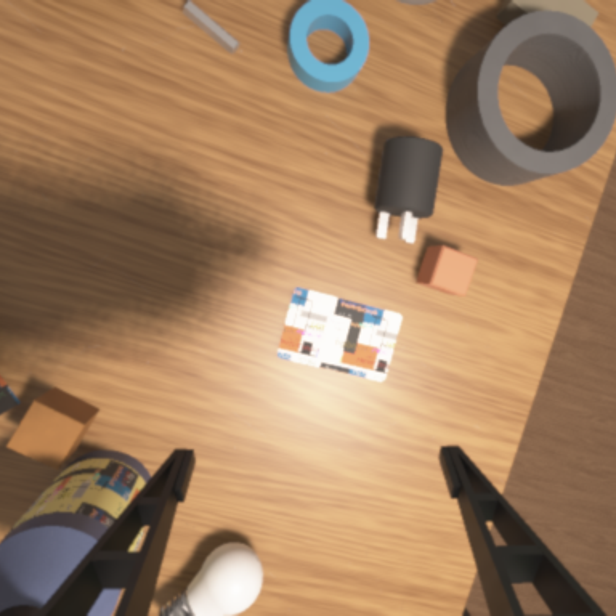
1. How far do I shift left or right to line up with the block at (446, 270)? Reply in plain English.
9.3 cm right or so.
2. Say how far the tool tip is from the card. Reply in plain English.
The gap is 20.0 cm.
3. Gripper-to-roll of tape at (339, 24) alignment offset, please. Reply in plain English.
Slide 1.7 cm right and 12.7 cm up.
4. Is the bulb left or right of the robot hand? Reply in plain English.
left
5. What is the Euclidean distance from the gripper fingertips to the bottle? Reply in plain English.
The fingertips are 16.6 cm from the bottle.
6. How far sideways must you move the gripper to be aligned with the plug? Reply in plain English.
Best guess: 6.2 cm right.
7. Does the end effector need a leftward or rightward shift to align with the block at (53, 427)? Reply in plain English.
The answer is left.
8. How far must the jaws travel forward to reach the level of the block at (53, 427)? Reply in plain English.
10.9 cm more.
